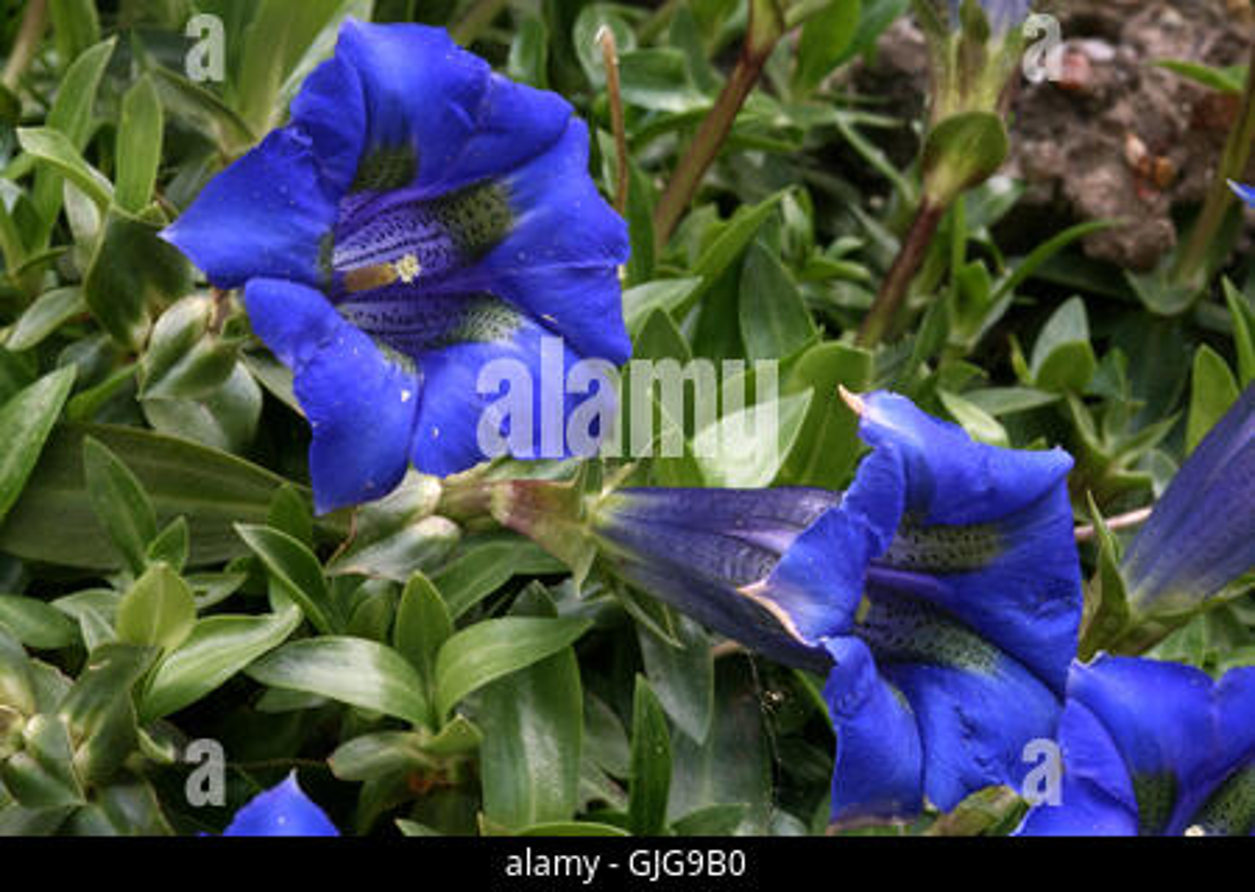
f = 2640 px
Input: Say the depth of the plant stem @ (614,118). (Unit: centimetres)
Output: 28.2 centimetres
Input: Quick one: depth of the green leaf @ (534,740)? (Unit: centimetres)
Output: 25.4 centimetres
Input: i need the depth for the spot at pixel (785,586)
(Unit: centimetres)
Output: 23.1 centimetres
